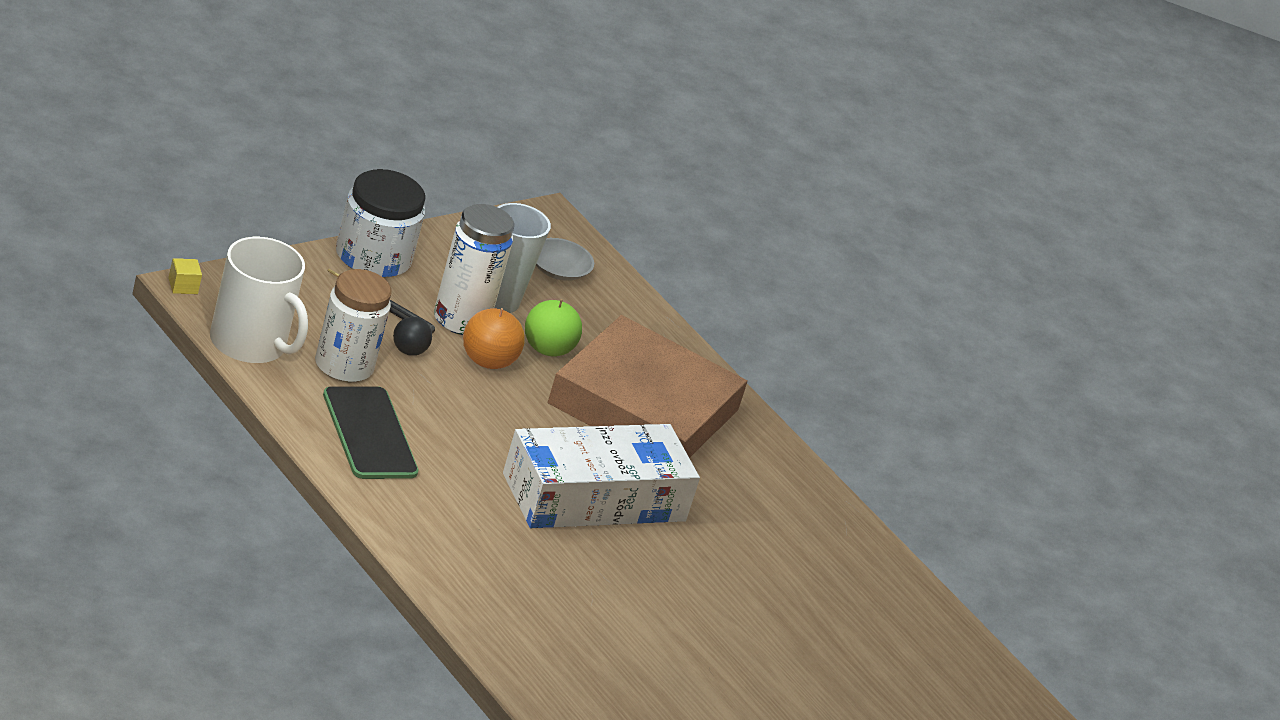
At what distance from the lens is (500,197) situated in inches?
223.81

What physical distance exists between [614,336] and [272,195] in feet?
4.874

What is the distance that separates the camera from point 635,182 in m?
5.811

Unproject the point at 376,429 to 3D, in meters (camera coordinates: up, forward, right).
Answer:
(-0.074, 3.979, -0.280)

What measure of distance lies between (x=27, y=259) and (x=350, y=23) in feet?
2.986

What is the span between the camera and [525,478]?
3928mm

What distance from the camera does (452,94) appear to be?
5.885 metres

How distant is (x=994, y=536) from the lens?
530.2 cm

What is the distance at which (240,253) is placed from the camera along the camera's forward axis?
4032 millimetres

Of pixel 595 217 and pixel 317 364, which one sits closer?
pixel 317 364

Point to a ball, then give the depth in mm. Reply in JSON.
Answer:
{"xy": [412, 336], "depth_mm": 4085}

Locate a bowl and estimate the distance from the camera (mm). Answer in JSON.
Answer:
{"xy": [564, 260], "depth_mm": 4329}

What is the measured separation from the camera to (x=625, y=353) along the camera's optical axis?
13.588ft

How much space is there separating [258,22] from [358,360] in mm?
1987

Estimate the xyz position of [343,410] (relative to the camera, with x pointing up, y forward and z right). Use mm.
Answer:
(-54, 3991, -316)

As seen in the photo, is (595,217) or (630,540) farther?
(595,217)

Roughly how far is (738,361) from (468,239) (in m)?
1.440

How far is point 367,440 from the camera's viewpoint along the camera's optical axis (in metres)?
3.960
